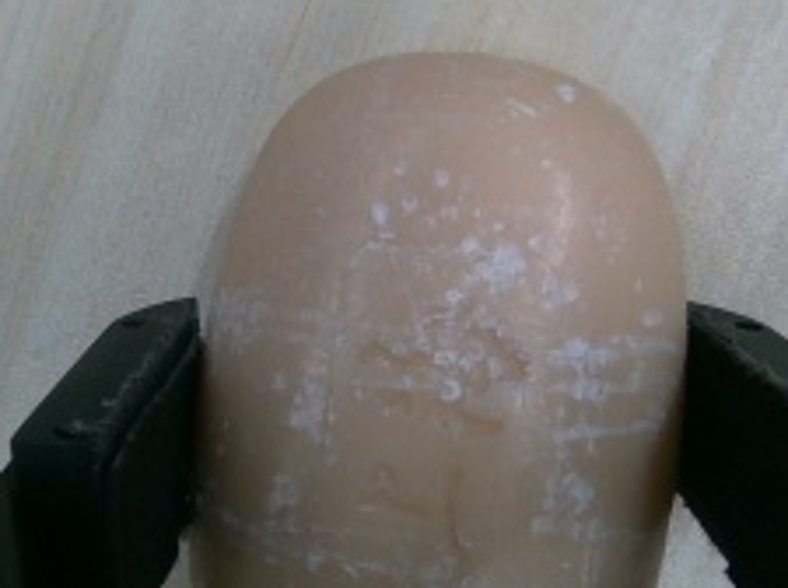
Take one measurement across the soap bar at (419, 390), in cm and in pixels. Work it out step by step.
Actual span ≈ 5.0 cm
Endpoints: (204, 381), (673, 402)
Span in the image = √((673 - 204)² + (402 - 381)²) = 469 px
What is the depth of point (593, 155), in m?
0.08
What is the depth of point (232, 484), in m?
0.08
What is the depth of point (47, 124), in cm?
11.4
